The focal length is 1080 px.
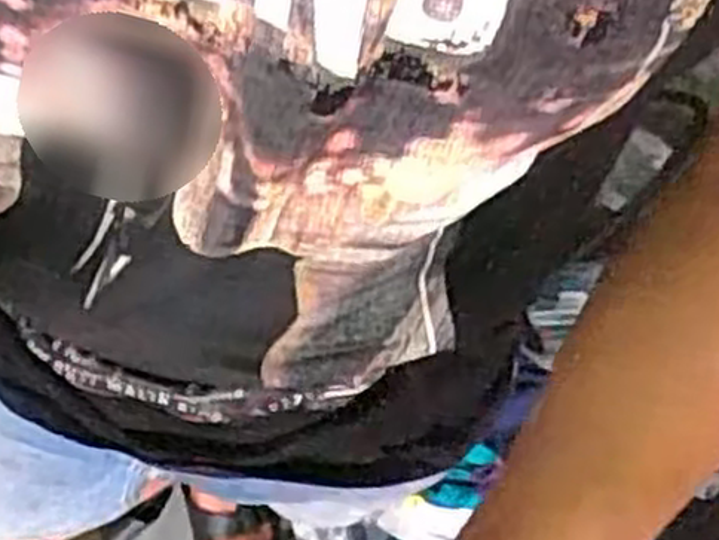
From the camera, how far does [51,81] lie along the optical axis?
30.6cm

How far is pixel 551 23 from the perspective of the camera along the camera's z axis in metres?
0.25

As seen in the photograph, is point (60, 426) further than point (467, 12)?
Yes

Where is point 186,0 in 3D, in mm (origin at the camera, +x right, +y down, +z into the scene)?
(-42, -65, 261)

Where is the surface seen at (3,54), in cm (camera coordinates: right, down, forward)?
(-10.1, -6.1, 30.1)

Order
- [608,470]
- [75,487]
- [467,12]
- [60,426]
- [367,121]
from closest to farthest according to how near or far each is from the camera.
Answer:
1. [467,12]
2. [367,121]
3. [608,470]
4. [60,426]
5. [75,487]

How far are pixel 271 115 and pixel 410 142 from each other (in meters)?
0.04

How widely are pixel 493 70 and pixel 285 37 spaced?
0.05 m

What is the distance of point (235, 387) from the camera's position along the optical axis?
1.485 ft

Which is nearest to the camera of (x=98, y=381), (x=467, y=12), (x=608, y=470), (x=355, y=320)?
(x=467, y=12)

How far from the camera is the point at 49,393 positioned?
1.700ft

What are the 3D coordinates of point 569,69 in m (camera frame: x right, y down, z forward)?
(0.048, -0.046, 0.259)

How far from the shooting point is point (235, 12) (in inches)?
10.20

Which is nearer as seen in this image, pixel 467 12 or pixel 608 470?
pixel 467 12

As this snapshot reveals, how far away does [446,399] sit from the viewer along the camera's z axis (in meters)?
0.53

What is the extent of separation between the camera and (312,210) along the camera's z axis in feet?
1.03

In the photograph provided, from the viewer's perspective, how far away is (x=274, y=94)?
0.27m

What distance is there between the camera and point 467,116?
10.81 inches

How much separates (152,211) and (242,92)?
6.1 centimetres

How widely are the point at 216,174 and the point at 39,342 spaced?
208 millimetres

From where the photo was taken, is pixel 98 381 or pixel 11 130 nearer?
pixel 11 130

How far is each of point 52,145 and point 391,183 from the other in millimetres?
113

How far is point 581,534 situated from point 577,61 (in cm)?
14.6
